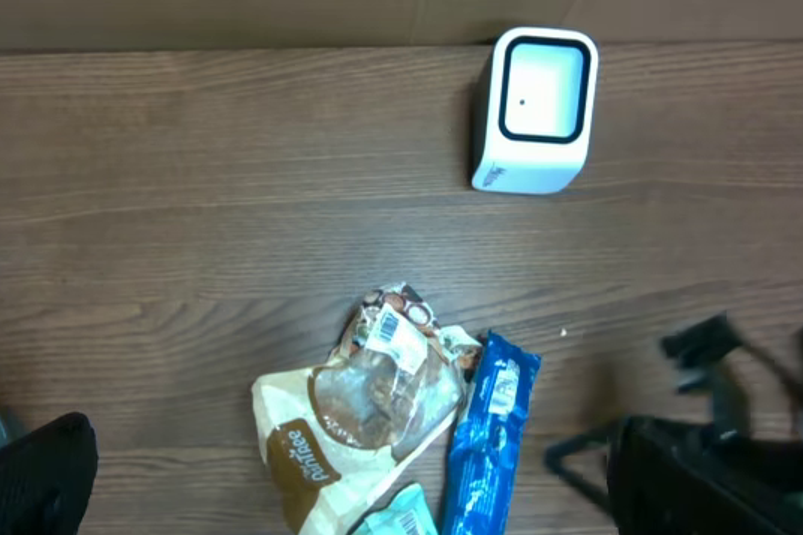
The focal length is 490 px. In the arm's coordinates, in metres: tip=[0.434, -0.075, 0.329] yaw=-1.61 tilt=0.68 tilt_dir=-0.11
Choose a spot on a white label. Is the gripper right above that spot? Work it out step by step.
White label: at (394, 339)
Where the gripper would land: (320, 398)
Error right in the image: about 0.060 m
Error up in the image: about 0.048 m
Image right, in the arm's axes = (cos(yaw), sin(yaw)) = (cos(-1.61), sin(-1.61)) = (-0.039, -0.999)
Image up, in the arm's axes = (-sin(yaw), cos(yaw)) = (0.999, -0.039)
Move = error right * image right + error up * image up = 0.060 * (-0.039, -0.999) + 0.048 * (0.999, -0.039) = (0.046, -0.062) m
Target = tip + move = (0.434, -0.075) + (0.046, -0.062) = (0.480, -0.137) m
Length of the move = sqrt(0.046^2 + (-0.062)^2) = 0.077 m
Lined up (within 0.02 m)? 0.077 >= 0.02, so no
